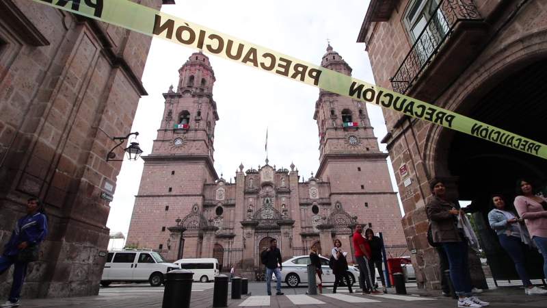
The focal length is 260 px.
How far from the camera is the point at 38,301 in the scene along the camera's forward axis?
418cm

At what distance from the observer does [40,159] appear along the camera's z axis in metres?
4.90

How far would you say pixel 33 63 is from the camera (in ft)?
16.4

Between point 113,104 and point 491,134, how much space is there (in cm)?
860

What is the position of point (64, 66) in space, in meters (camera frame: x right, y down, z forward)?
(-4.48, -1.87, 5.48)

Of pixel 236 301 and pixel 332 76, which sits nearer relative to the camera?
pixel 332 76

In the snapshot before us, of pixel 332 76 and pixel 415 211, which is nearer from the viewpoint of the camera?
pixel 332 76

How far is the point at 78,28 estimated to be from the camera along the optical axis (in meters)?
6.01

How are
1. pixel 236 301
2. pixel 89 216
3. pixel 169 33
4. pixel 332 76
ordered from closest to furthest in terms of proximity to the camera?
pixel 169 33, pixel 332 76, pixel 236 301, pixel 89 216

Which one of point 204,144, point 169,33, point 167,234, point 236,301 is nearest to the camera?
point 169,33

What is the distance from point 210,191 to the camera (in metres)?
28.3

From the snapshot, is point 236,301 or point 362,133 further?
point 362,133

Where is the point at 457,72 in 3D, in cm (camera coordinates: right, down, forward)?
(388, -172, 537)

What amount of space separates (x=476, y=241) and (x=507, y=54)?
3.31m

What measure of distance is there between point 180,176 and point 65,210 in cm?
2292

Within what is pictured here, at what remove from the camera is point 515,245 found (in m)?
4.35

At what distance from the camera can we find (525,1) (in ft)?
13.2

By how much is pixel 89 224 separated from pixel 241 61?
5419 mm

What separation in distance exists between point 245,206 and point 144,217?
10122 millimetres

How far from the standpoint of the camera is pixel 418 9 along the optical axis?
22.7ft

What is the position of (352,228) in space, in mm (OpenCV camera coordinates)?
(7106, 6737, 22969)

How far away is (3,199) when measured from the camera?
414 centimetres

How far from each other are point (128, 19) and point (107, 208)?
5475 mm
